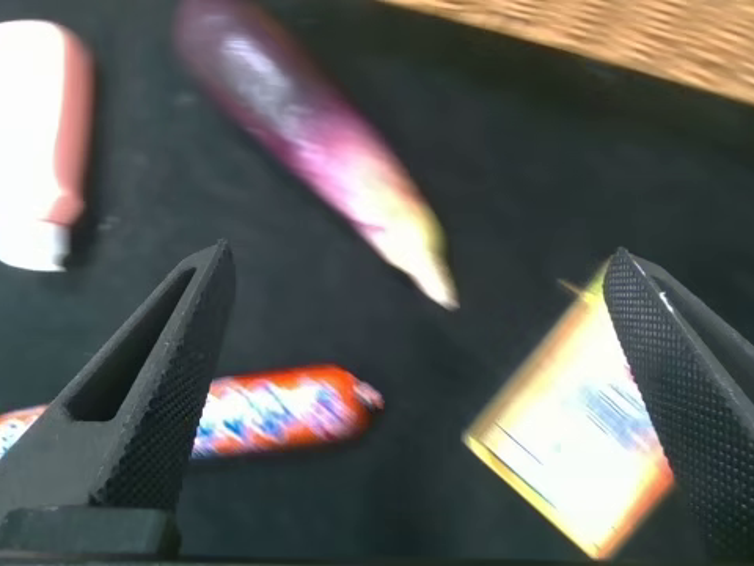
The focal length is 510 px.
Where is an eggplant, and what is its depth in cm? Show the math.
Location: (250, 68)
Endpoints: (299, 175), (358, 112)
Size in pixels = sqrt((358 - 299)**2 + (175 - 112)**2) = 86 px
Actual size ~ 3.5 cm
Depth = focal length * actual size / size in pixels = 510 * 3.5 / 86 = 20.8 cm
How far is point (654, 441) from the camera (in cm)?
18.2
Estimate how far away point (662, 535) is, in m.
0.20
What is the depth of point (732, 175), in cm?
20.6
